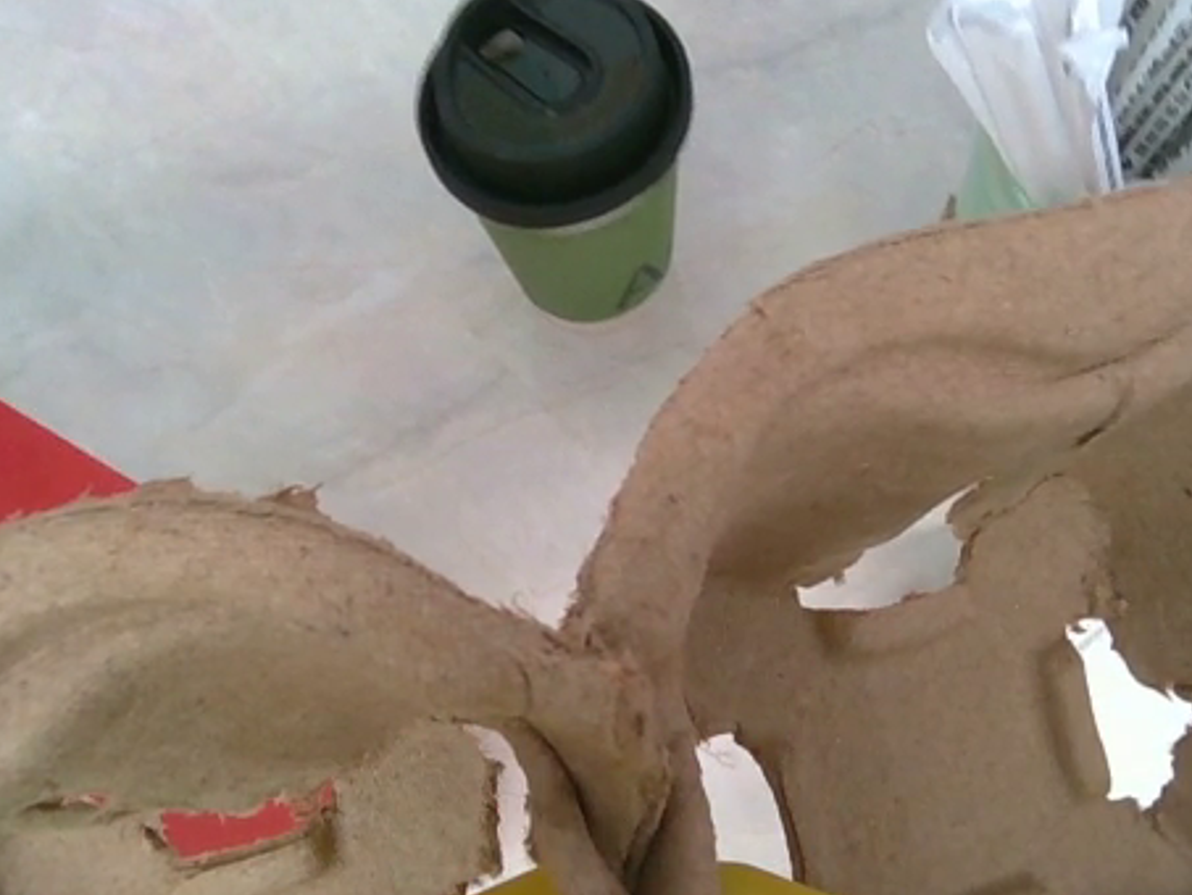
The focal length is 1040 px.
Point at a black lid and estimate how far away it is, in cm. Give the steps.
Location: (556, 96)
Edges: (419, 102), (690, 102)
Size in pixels = 690 - 419 = 271 px
True size ≈ 8.7 cm
Distance from the camera = focal length · true size / size in pixels = 1040 · 8.7 / 271 = 33.4 cm
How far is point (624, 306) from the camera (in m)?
0.415
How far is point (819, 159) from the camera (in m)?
0.440
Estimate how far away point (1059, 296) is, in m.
0.079
